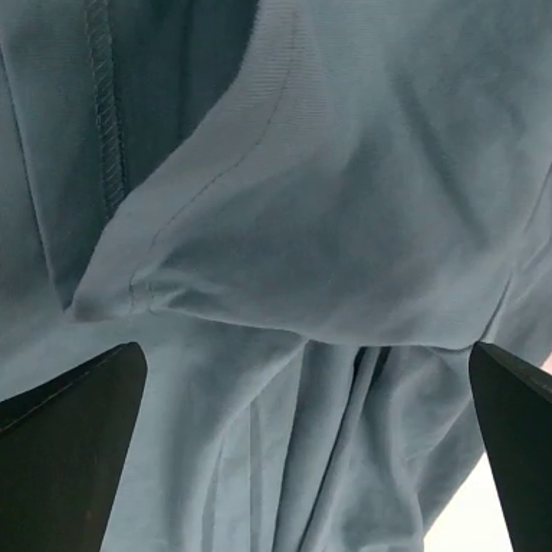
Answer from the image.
To be level with the blue cloth at [305, 166], the gripper must still advance 1.8 inches.
